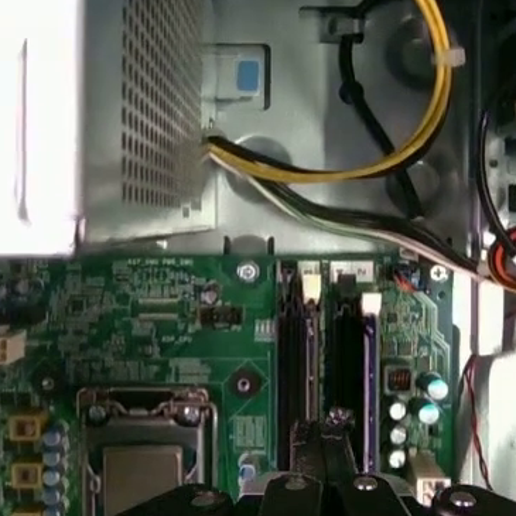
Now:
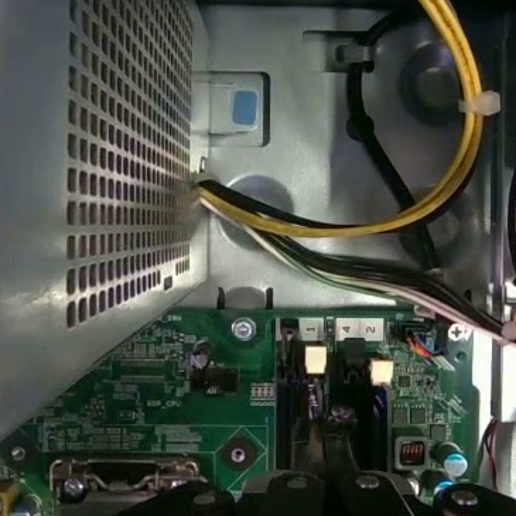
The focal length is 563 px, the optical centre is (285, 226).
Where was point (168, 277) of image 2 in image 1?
[186, 208]
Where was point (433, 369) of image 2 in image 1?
[417, 307]
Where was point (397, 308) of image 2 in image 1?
[385, 253]
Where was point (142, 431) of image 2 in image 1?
[157, 364]
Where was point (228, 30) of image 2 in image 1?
[233, 7]
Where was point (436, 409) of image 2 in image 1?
[420, 342]
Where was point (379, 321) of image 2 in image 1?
[369, 264]
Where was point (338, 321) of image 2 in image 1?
[332, 264]
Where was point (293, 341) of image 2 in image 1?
[292, 281]
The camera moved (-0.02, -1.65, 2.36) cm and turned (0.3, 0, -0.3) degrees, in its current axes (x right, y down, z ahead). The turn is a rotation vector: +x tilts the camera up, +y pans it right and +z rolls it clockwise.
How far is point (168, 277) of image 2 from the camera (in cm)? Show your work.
Same point in image 1: (186, 208)
Lens distortion: small
With the camera's turn undone = (186, 208) rotated by (-0.3, 0, 0.3) degrees = (186, 210)
Disparity in y = 210 - 277 = -67 px
Pixels from centre = 210 - 226 = -16 px
Depth = (focal length · move down - pixels from centre · move ahead) / disparity = (563 · (-1.65) - (-16) · 2.36) / (-67) = (-928.95 - (-37.76)) / (-67) = -891.19 / (-67) = 13.3 cm
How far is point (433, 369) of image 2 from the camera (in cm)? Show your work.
Same point in image 1: (417, 307)
Lens distortion: small
With the camera's turn undone = (417, 307) rotated by (-0.3, 0, 0.3) degrees = (417, 311)
Disparity in y = 311 - 369 = -58 px
Pixels from centre = 311 - 226 = 85 px
Depth = (focal length · move down - pixels from centre · move ahead) / disparity = (563 · (-1.65) - 85 · 2.36) / (-58) = (-928.95 - 200.6) / (-58) = -1129.55 / (-58) = 19.5 cm
